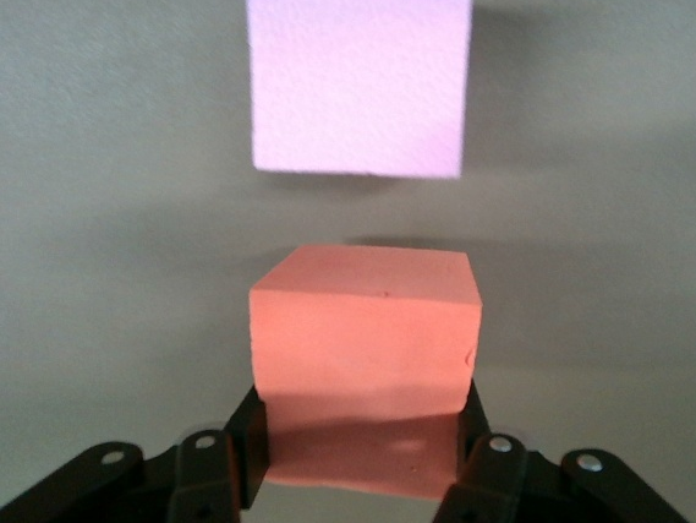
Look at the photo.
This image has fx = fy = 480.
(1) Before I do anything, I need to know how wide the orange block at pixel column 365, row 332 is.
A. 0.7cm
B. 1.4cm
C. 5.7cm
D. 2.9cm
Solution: C
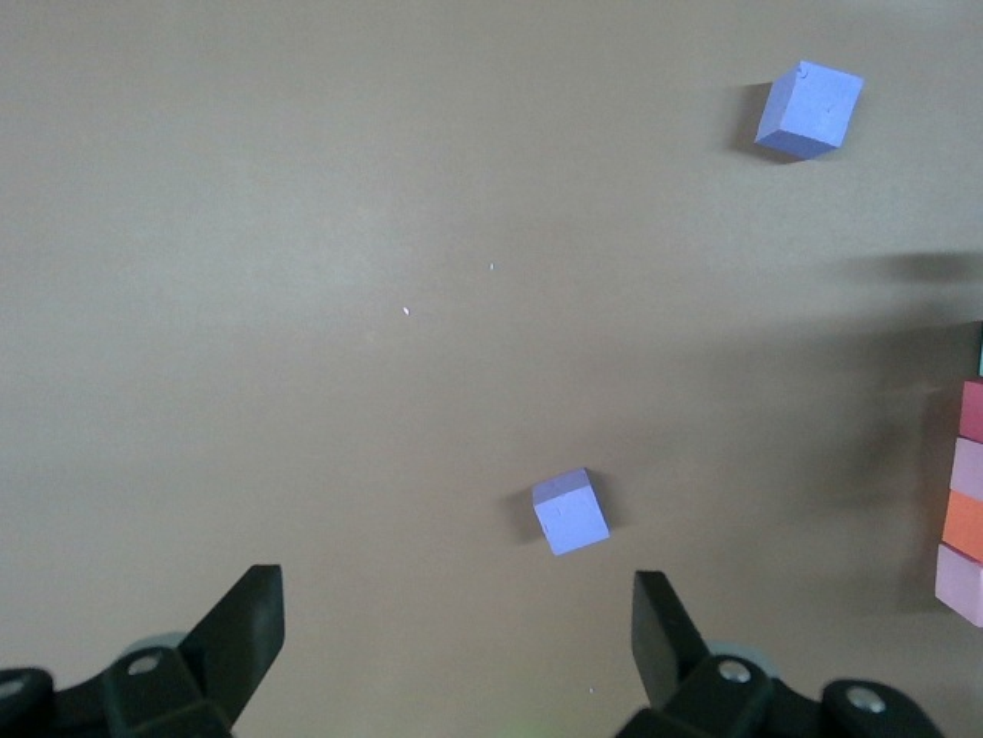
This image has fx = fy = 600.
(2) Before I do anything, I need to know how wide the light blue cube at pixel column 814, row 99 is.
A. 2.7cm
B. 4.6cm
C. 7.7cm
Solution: C
